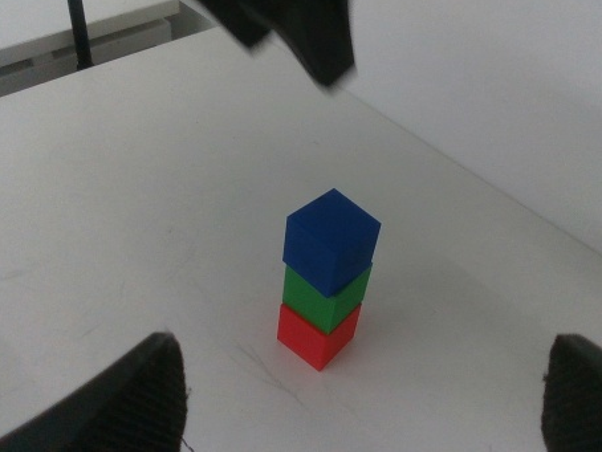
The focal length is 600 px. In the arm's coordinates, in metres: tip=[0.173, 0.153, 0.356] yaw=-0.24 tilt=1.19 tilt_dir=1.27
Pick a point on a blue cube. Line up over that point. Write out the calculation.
Blue cube: pixel (332, 231)
Going straight down, the gripper lands: below the image
Gap right in the image ≈ 0.016 m
Gap up in the image ≈ 0.237 m
Image right, in the arm's axes = (cos(yaw), sin(yaw)) = (cos(-0.24), sin(-0.24)) = (0.971, -0.238)
Image up, in the arm's axes = (-sin(yaw), cos(yaw)) = (0.238, 0.971)
Move = gap right × image right + gap up × image up = 0.016 × (0.971, -0.238) + 0.237 × (0.238, 0.971) = (0.072, 0.226) m
New position = tip + move = (0.173, 0.153) + (0.072, 0.226) = (0.245, 0.379) m
Length of the move = √(0.072² + 0.226²) = 0.237 m
Lined up to begin with (within 0.02 m)? 0.237 ≥ 0.02, so no
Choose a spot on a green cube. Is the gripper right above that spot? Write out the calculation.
Green cube: pixel (324, 310)
Going straight down, the gripper lands: below the image
Gap right in the image ≈ 0.022 m
Gap up in the image ≈ 0.230 m
Image right, in the arm's axes = (cos(yaw), sin(yaw)) = (cos(-0.24), sin(-0.24)) = (0.971, -0.238)
Image up, in the arm's axes = (-sin(yaw), cos(yaw)) = (0.238, 0.971)
Move = gap right × image right + gap up × image up = 0.022 × (0.971, -0.238) + 0.230 × (0.238, 0.971) = (0.076, 0.218) m
New position = tip + move = (0.173, 0.153) + (0.076, 0.218) = (0.249, 0.371) m
Length of the move = √(0.076² + 0.218²) = 0.231 m
Lined up (within 0.02 m)? 0.231 ≥ 0.02, so no
